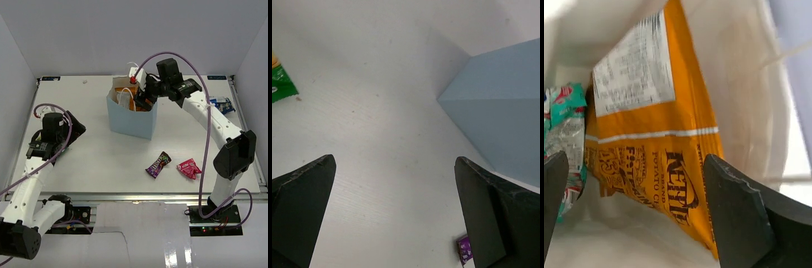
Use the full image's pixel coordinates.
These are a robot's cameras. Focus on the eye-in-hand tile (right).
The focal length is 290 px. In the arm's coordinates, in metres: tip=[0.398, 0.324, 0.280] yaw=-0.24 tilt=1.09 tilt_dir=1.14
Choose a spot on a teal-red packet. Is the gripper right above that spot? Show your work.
Teal-red packet: pixel (555, 138)
Spot straight below the gripper: (588, 168)
Offset right in the picture ≈ -0.036 m
Offset up in the picture ≈ 0.031 m
Picture right, in the arm's axes = (cos(yaw), sin(yaw)) = (cos(-0.24), sin(-0.24)) = (0.971, -0.238)
Picture up, in the arm's axes = (-sin(yaw), cos(yaw)) = (0.238, 0.971)
Move = offset right × picture right + offset up × picture up = -0.036 × (0.971, -0.238) + 0.031 × (0.238, 0.971) = (-0.028, 0.039) m
New position = tip + move = (0.398, 0.324) + (-0.028, 0.039) = (0.370, 0.363) m
Length of the move = √((-0.028)² + 0.039²) = 0.048 m
Lined up (within 0.02 m)? 0.048 ≥ 0.02, so no
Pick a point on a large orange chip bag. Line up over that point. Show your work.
Large orange chip bag: pixel (655, 146)
Spot straight below the gripper: (588, 168)
Offset right in the picture ≈ 0.032 m
Offset up in the picture ≈ 0.014 m
Picture right, in the arm's axes = (cos(yaw), sin(yaw)) = (cos(-0.24), sin(-0.24)) = (0.971, -0.238)
Picture up, in the arm's axes = (-sin(yaw), cos(yaw)) = (0.238, 0.971)
Move = offset right × picture right + offset up × picture up = 0.032 × (0.971, -0.238) + 0.014 × (0.238, 0.971) = (0.034, 0.006) m
New position = tip + move = (0.398, 0.324) + (0.034, 0.006) = (0.432, 0.330) m
Length of the move = √(0.034² + 0.006²) = 0.035 m
Lined up to begin with (within 0.02 m)? 0.035 ≥ 0.02, so no
